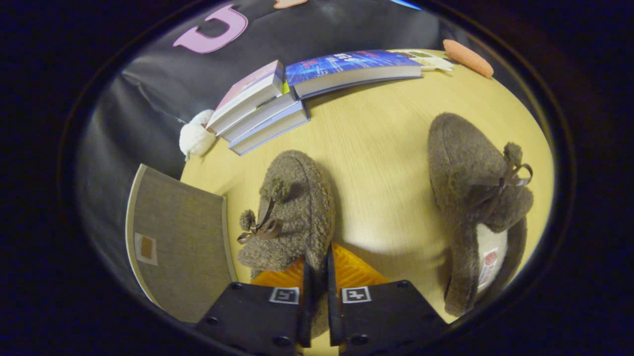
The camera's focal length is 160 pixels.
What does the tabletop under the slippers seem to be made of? Pale wood or wood laminate
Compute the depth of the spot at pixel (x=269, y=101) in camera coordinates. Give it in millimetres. 220
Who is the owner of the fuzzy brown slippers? The photo can't tell us who owns the slippers.
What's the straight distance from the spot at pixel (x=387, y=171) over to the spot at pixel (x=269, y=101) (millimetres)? 215
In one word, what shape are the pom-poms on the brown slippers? Round
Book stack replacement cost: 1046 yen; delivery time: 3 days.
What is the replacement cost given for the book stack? The replacement cost given for the book stack is 1046 yen.
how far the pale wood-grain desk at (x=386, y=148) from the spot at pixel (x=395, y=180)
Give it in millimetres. 51
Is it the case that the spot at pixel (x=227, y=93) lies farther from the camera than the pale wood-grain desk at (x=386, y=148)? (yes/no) Yes.
